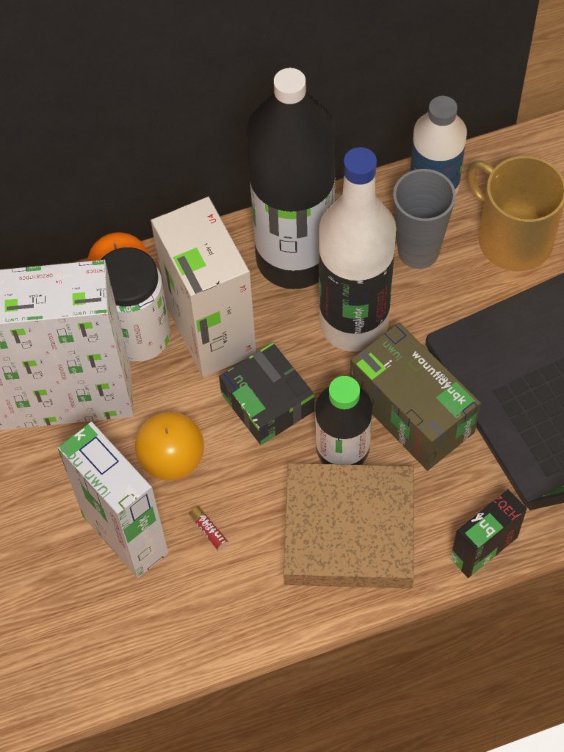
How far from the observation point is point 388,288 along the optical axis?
157.4cm

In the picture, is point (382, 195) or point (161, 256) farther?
point (382, 195)

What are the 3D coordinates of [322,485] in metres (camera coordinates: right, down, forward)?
(0.041, 0.111, 1.546)

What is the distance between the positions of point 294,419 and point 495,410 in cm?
21.2

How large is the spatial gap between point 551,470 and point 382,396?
0.19 metres

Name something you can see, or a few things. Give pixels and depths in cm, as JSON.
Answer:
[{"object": "bottle", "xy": [356, 258], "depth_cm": 148.5}, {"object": "battery", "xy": [208, 528], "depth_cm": 154.7}]

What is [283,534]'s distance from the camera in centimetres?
155.7

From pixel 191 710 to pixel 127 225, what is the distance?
0.75 m

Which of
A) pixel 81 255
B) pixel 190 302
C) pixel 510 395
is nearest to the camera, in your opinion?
pixel 190 302

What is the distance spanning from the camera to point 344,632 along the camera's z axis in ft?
4.95

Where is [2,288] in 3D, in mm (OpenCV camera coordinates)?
(-264, -83, 1438)

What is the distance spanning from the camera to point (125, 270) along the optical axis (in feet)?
5.09

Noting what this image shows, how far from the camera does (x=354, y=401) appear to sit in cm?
148.0

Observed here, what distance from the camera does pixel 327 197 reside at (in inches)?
61.51

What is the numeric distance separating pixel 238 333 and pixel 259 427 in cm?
10.4

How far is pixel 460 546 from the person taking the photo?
149.0 centimetres

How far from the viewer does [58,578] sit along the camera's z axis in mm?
1541

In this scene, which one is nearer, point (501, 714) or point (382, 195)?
point (382, 195)
